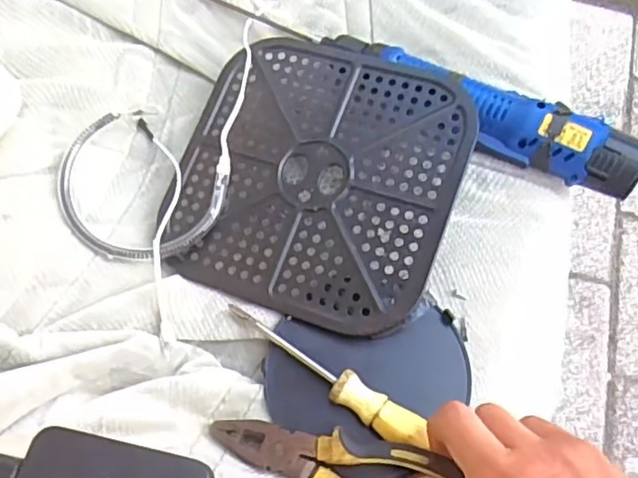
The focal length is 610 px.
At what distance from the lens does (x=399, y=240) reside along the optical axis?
0.452 metres

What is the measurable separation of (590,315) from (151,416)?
2.179 feet

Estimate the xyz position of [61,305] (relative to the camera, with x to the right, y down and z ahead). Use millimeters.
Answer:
(-185, 48, 438)

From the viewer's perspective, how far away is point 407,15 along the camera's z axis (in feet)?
1.793

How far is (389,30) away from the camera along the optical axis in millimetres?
548

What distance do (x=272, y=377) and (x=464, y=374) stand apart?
137mm

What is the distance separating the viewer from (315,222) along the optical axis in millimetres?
468

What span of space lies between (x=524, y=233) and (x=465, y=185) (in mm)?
59

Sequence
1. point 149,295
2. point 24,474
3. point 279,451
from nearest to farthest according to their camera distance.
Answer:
point 24,474
point 279,451
point 149,295

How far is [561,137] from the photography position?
18.39 inches

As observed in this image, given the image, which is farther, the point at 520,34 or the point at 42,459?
the point at 520,34

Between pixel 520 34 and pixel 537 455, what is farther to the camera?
pixel 520 34

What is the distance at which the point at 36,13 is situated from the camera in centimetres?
53.1

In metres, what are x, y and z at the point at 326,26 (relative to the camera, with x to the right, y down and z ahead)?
(0.006, -0.193, 0.554)

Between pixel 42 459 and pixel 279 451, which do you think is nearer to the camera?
pixel 42 459

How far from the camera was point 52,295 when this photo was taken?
439 mm

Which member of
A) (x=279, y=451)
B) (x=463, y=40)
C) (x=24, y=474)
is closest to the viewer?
(x=24, y=474)

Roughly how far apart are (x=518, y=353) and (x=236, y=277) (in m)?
0.219

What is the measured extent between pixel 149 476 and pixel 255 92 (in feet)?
1.115

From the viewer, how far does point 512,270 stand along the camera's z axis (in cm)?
46.9

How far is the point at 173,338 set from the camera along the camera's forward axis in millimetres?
436

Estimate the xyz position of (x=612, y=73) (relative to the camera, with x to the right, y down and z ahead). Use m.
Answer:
(0.466, -0.263, 0.979)

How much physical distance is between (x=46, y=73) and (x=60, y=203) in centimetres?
12.0
